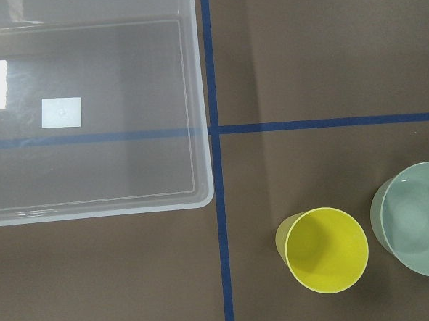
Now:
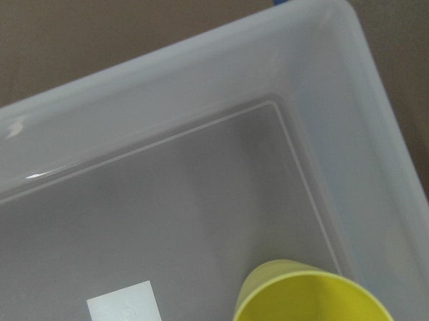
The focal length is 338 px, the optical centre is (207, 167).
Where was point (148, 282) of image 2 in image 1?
[79, 98]
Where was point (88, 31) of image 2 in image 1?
out of view
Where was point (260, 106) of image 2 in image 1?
[169, 21]
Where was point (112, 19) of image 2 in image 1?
out of view
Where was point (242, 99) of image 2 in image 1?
[160, 13]
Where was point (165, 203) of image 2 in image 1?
[102, 58]
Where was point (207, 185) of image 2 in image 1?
[128, 55]
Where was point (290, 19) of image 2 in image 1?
out of view
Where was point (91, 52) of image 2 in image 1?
out of view
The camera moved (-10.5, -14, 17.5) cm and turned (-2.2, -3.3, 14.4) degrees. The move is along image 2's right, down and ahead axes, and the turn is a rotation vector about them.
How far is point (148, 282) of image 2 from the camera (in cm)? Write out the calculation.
In image 1: (79, 98)
Lens distortion: small
Corrected for the turn = (79, 98) rotated by (2.2, 3.3, -14.4) degrees = (85, 117)
Disparity in y = 117 - 282 = -165 px
Pixels from centre = 117 - 167 = -50 px
Depth = (focal length * move down - pixels from centre * move ahead) / disparity = (338 * (-14) - (-50) * 17.5) / (-165) = (-4732 - (-875)) / (-165) = -3857 / (-165) = 23.4 cm
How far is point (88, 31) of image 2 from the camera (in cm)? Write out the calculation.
In image 1: out of view, so can't triangulate
Depth: about 24.6 cm
